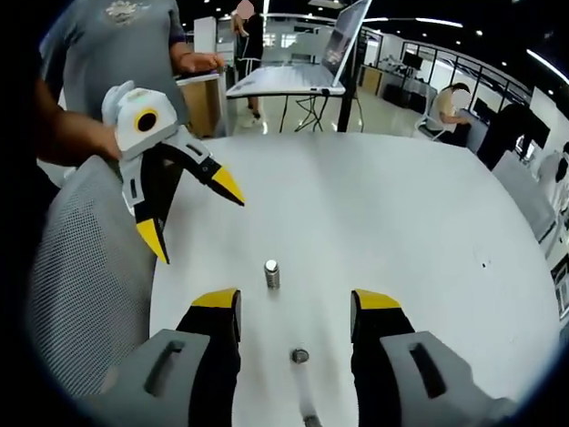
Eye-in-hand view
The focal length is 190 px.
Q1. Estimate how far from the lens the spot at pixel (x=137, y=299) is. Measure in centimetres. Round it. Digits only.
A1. 19

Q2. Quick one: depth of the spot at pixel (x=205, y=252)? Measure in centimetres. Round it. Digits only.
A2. 26

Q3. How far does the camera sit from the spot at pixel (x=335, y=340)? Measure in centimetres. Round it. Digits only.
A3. 18

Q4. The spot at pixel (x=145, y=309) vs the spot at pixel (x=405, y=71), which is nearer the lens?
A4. spot at pixel (x=145, y=309)

